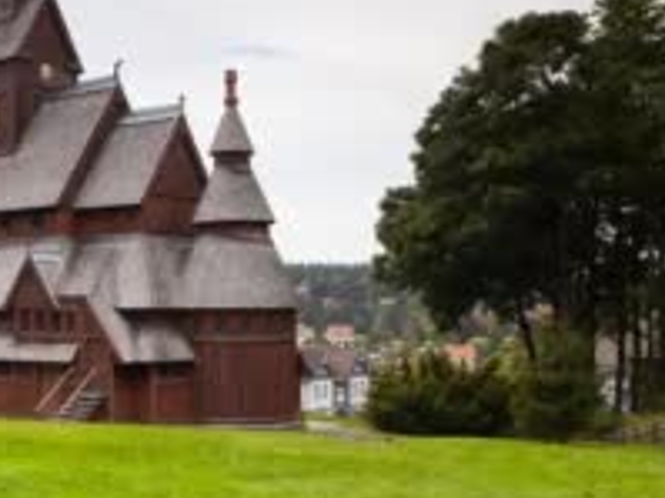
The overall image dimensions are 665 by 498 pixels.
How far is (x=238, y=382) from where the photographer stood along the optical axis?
35.7 m

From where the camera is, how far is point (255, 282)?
3626 centimetres

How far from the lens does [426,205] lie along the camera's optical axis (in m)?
43.1

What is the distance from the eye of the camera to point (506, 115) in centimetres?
4134

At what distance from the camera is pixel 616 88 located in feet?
134

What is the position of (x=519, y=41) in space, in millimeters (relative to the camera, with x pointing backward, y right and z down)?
(-41953, 6867, -8089)

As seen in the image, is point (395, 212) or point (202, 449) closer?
point (202, 449)

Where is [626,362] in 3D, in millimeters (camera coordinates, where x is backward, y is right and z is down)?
(-48191, 12473, 5148)

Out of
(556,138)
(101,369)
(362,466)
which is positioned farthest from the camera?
(556,138)

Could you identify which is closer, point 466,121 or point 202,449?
point 202,449

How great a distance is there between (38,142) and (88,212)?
4.98m

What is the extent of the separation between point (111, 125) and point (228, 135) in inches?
243

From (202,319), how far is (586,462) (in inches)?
621

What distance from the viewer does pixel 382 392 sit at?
37.0 metres

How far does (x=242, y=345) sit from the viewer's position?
35865mm

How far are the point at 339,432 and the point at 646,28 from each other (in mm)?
20522

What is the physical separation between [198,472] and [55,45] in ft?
98.9

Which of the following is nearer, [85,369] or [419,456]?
[419,456]

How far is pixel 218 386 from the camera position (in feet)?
116

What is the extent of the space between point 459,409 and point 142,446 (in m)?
15.8

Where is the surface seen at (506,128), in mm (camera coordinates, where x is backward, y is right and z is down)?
(-41387, 6328, -4642)

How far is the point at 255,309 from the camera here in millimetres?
35879

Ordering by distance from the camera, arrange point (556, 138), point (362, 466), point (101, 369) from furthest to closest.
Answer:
point (556, 138)
point (101, 369)
point (362, 466)
